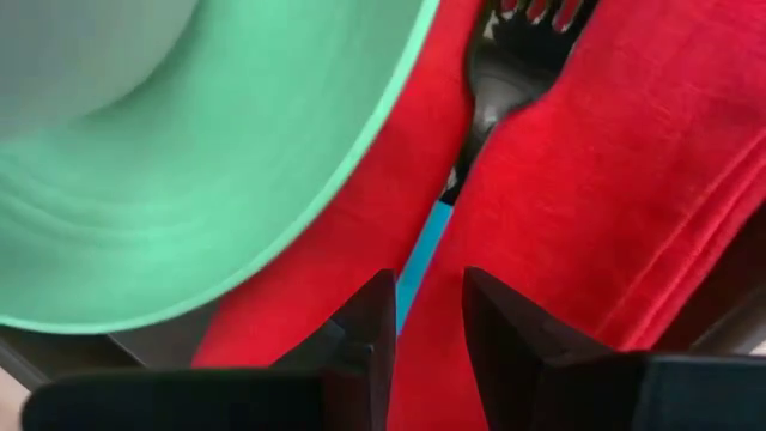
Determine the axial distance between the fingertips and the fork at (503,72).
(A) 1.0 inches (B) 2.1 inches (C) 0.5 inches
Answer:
(C) 0.5 inches
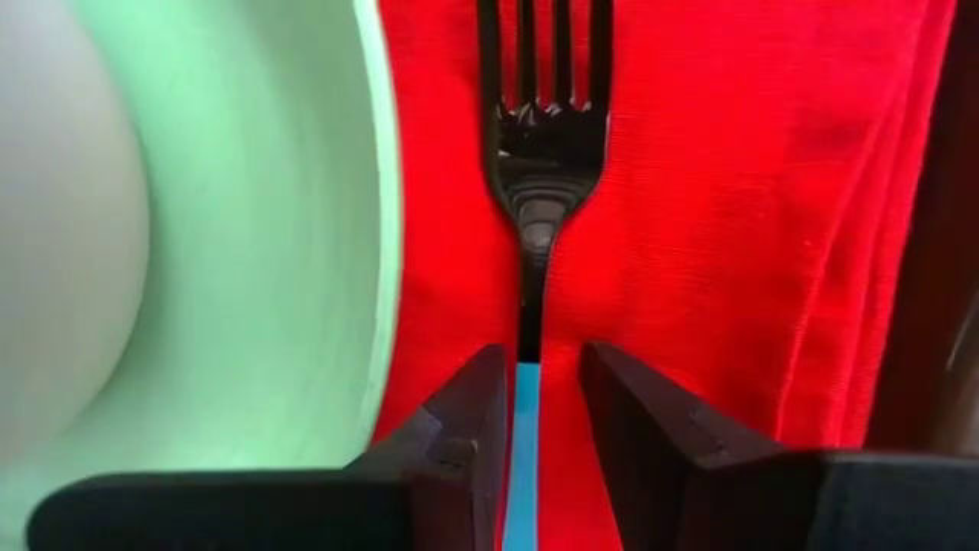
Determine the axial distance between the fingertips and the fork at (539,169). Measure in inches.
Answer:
0.2 inches
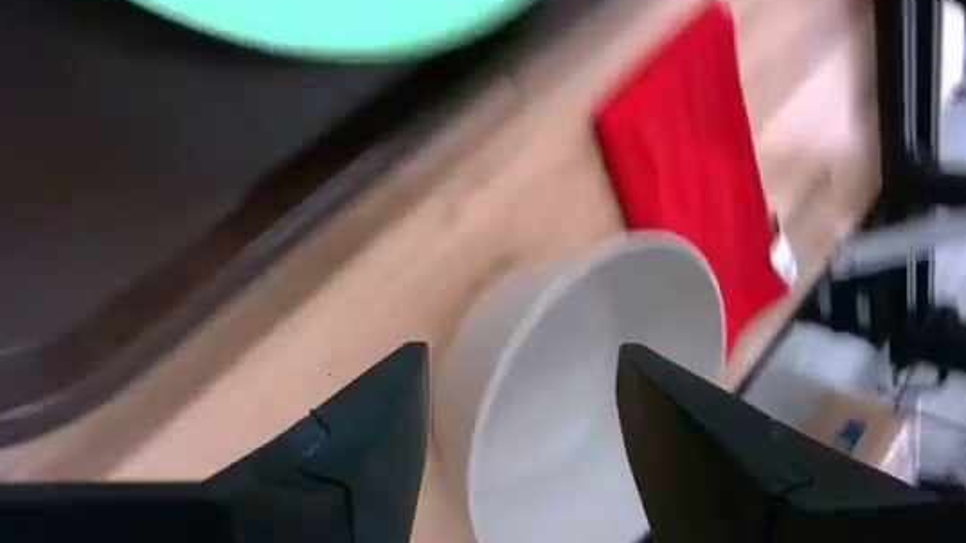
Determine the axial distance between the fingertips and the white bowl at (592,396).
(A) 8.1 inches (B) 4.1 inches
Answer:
(A) 8.1 inches
